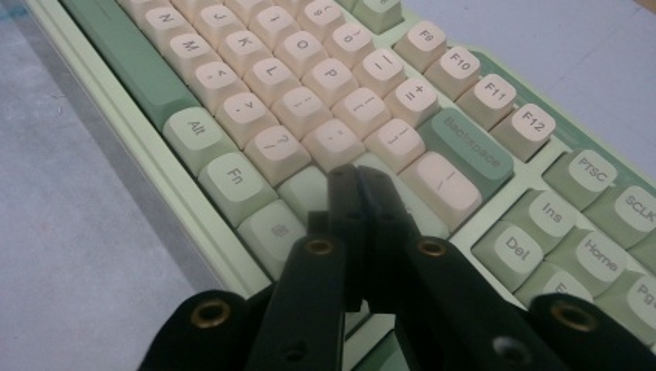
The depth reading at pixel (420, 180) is 118 mm.
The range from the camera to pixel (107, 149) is 137 mm.
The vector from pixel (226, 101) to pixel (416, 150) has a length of 72 mm.
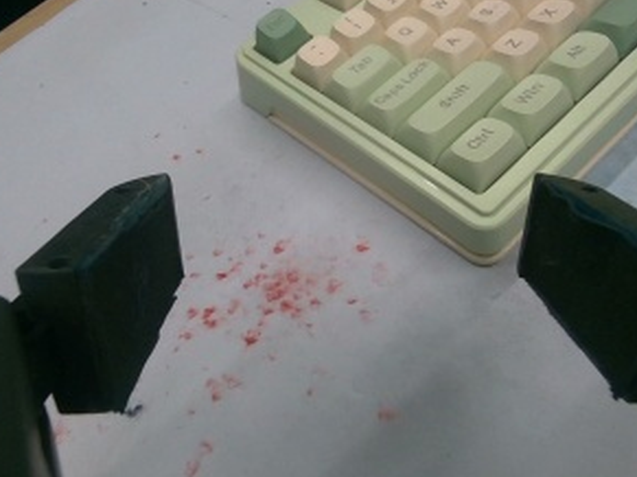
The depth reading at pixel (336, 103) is 176 mm.
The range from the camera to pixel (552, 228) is 94 mm.
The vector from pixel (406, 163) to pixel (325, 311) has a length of 57 mm.
